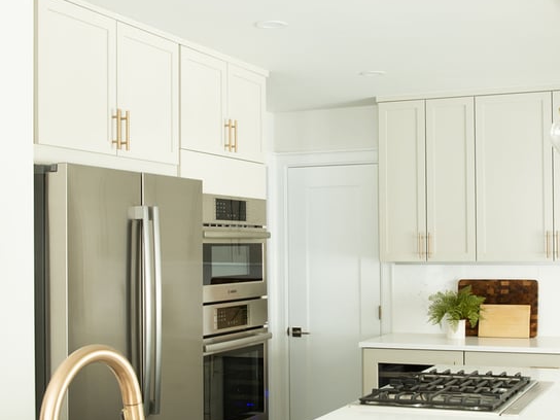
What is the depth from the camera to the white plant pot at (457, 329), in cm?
506.4
